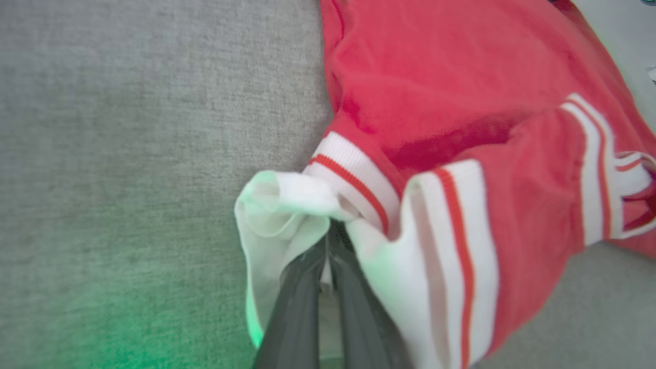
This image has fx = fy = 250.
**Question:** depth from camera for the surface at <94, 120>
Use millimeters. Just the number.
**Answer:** 81

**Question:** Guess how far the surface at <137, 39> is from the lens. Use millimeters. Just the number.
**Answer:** 91

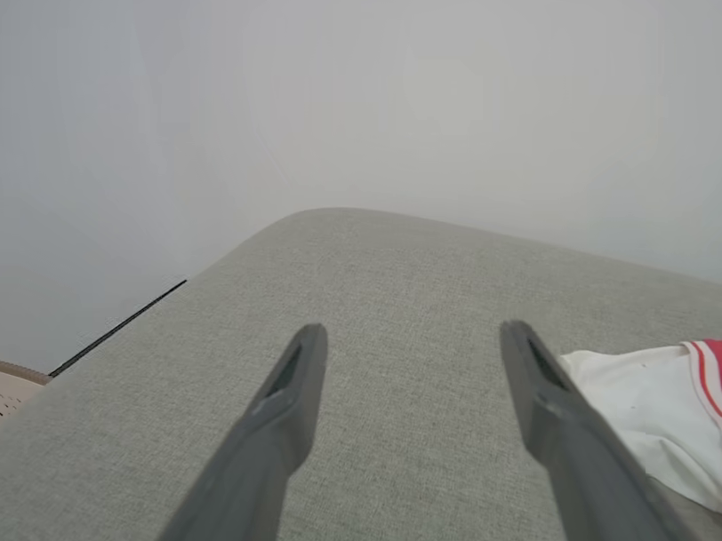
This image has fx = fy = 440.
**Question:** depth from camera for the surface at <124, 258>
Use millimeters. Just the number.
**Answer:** 844

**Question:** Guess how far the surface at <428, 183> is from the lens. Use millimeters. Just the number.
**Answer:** 613

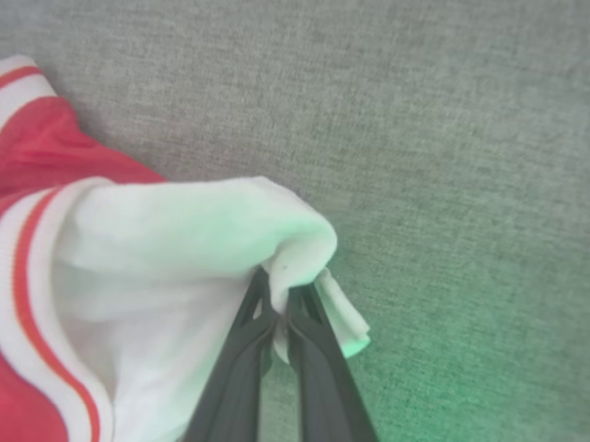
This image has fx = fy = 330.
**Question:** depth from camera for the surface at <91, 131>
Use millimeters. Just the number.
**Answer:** 114

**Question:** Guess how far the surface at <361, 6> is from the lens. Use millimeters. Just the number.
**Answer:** 101

